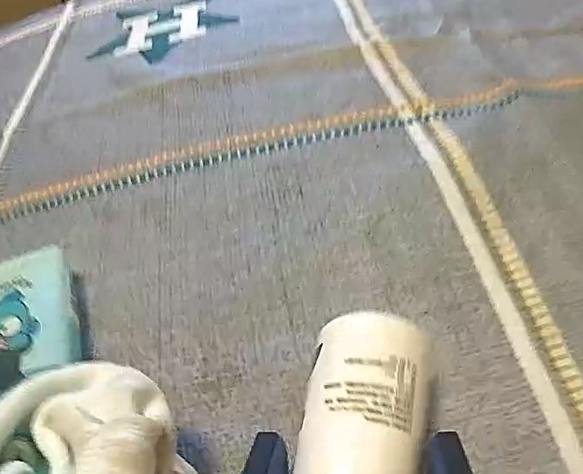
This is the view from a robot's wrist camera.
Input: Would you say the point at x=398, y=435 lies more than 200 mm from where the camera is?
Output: No.
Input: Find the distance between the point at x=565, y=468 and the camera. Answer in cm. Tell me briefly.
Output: The depth of the point at x=565, y=468 is 12.0 cm.
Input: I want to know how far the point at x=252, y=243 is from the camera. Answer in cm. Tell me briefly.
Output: The point at x=252, y=243 has a depth from the camera of 19.1 cm.
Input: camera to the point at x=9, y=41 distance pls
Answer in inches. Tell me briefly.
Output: Measured from the camera, the point at x=9, y=41 is 15.5 in away.
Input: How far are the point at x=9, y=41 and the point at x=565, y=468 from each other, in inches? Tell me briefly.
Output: Between the point at x=9, y=41 and the point at x=565, y=468, the distance is 18.9 in.
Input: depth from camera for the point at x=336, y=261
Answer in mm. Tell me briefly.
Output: In this image, the depth of the point at x=336, y=261 is roughly 180 mm.
